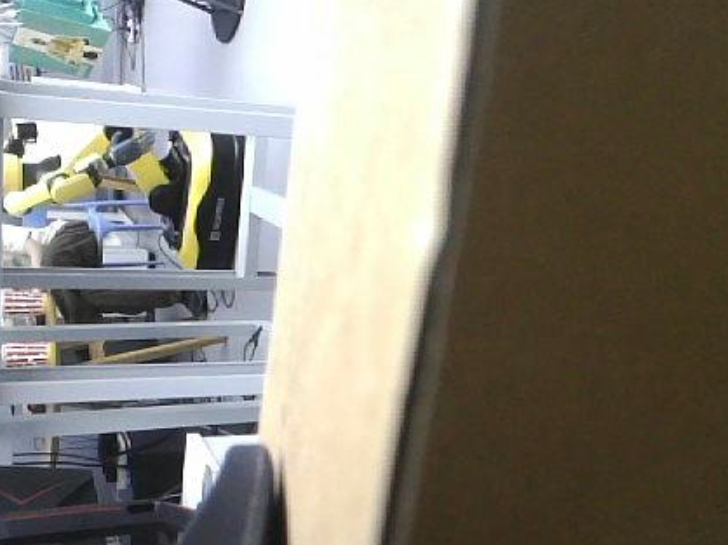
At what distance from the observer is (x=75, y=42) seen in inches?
125.37

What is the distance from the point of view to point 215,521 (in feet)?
0.303

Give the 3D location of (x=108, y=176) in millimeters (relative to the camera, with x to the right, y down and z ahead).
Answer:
(-971, -367, 3215)

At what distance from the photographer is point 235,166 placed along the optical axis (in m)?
3.045

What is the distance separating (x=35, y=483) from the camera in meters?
1.670

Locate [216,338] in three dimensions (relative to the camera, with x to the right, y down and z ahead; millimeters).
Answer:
(-479, 216, 2772)

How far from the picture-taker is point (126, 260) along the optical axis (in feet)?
11.649

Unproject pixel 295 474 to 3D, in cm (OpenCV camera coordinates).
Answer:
(-0.8, 2.3, 9.6)

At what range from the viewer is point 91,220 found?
136.07 inches

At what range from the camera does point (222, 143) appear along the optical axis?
301.9cm

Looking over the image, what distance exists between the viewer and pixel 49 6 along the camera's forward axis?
3.118 meters

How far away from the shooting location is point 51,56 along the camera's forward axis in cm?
320.2
